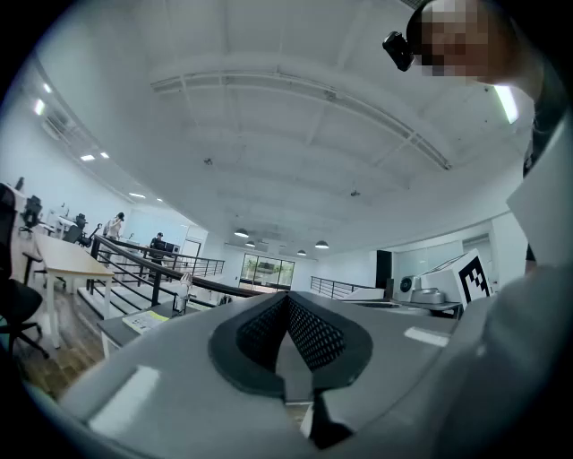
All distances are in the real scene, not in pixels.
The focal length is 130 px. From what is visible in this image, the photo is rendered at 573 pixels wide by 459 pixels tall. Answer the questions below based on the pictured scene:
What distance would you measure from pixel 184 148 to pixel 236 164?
139.2 centimetres

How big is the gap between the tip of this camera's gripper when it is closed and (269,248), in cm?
740.5

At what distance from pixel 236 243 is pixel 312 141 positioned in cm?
683.9

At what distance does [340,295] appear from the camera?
5328 millimetres

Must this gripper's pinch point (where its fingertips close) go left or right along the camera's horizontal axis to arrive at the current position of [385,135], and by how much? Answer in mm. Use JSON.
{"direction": "right", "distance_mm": 1809}

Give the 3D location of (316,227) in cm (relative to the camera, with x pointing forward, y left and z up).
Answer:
(629.1, -141.2, -1.6)

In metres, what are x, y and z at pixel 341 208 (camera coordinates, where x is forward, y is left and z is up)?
(4.645, -1.979, 0.667)

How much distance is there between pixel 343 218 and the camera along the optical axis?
17.325 feet

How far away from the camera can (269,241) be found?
749.3 cm

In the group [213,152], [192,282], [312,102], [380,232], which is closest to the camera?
[192,282]

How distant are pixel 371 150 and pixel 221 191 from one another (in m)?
4.790

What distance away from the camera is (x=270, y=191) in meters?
4.350

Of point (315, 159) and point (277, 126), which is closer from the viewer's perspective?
point (277, 126)

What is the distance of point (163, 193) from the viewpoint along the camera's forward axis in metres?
2.379

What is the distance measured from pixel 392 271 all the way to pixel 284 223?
5.119 meters

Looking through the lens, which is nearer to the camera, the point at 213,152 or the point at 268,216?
the point at 213,152

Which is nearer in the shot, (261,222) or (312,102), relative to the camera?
(312,102)

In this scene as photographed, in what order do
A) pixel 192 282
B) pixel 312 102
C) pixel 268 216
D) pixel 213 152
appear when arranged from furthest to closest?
pixel 268 216 > pixel 213 152 > pixel 312 102 > pixel 192 282

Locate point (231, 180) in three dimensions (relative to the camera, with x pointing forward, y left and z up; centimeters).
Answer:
(405.0, 177.5, 149.1)

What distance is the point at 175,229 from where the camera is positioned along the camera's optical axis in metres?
5.009

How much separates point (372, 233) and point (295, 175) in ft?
10.720

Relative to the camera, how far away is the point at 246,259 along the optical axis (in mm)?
7439

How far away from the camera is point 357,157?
8.432 feet

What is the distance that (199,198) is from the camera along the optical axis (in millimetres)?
3871

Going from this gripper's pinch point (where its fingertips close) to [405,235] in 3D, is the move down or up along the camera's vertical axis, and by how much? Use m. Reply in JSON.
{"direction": "down", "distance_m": 0.185}

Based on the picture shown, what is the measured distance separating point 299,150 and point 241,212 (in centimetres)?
411.0

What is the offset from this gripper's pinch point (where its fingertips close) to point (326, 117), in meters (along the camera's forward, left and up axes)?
(1.795, -0.674, 1.929)
